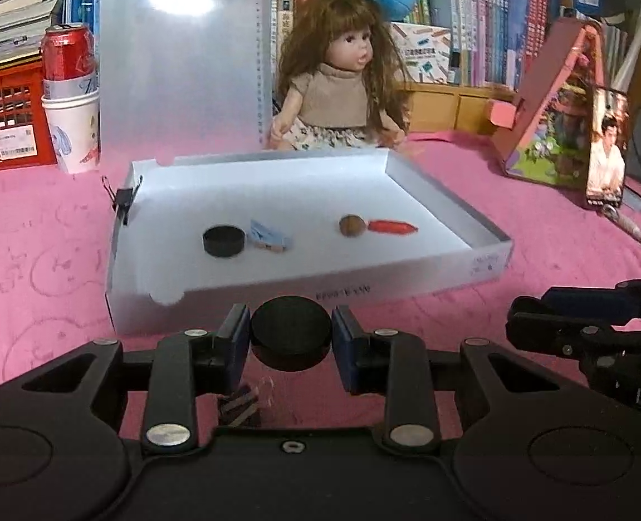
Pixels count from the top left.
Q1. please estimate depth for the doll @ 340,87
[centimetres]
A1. 51.0

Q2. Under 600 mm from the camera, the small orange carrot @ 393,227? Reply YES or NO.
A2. YES

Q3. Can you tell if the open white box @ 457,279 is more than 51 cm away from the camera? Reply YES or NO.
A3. NO

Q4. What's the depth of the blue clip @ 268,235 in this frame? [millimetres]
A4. 334

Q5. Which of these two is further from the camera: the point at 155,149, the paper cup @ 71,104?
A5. point at 155,149

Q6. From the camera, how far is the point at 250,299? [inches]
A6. 9.8

